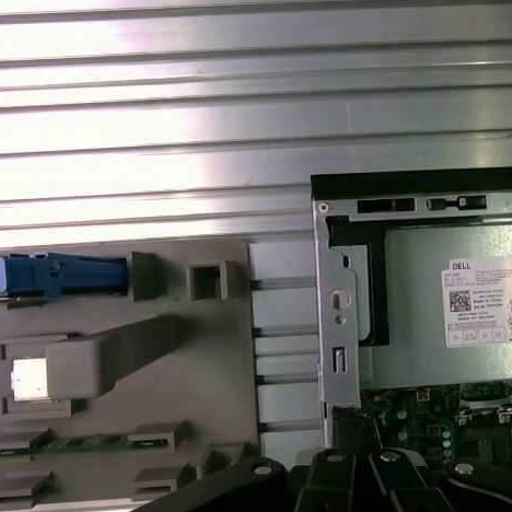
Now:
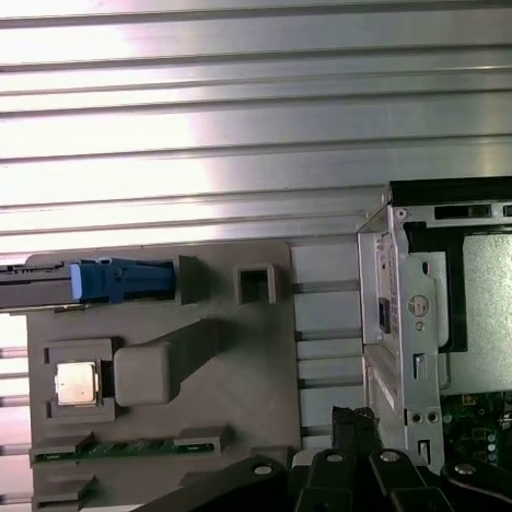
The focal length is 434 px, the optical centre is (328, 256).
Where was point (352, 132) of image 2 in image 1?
[311, 129]
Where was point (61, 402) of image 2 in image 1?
[17, 398]
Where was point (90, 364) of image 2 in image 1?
[45, 360]
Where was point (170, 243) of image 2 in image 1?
[129, 240]
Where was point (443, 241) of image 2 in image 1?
[366, 235]
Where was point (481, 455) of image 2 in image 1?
[436, 451]
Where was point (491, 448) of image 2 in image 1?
[446, 444]
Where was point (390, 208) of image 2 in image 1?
[313, 202]
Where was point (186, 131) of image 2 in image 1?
[145, 129]
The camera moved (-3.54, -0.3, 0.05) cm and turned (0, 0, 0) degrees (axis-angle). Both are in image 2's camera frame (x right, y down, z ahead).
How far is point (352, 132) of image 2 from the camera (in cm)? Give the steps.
Match in image 1: (311, 129)
Lens distortion: small
With the camera's turn undone = (311, 129) rotated by (0, 0, 0) degrees = (311, 129)
Disparity in x = 311 - 352 = -41 px
Pixels from centre = 311 - 328 = -17 px
Depth = (focal length × move right - pixels from centre × move ahead) / disparity = (434 × (-3.54) - (-17) × 0.05) / (-41) = (-1536.36 - (-0.85)) / (-41) = -1535.51 / (-41) = 37.5 cm
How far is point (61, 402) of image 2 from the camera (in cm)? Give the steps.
Match in image 1: (17, 398)
Lens distortion: small
With the camera's turn undone = (17, 398) rotated by (0, 0, 0) degrees = (17, 398)
Disparity in x = 17 - 61 = -44 px
Pixels from centre = 17 - 328 = -311 px
Depth = (focal length × move right - pixels from centre × move ahead) / disparity = (434 × (-3.54) - (-311) × 0.05) / (-44) = (-1536.36 - (-15.55)) / (-44) = -1520.81 / (-44) = 34.6 cm
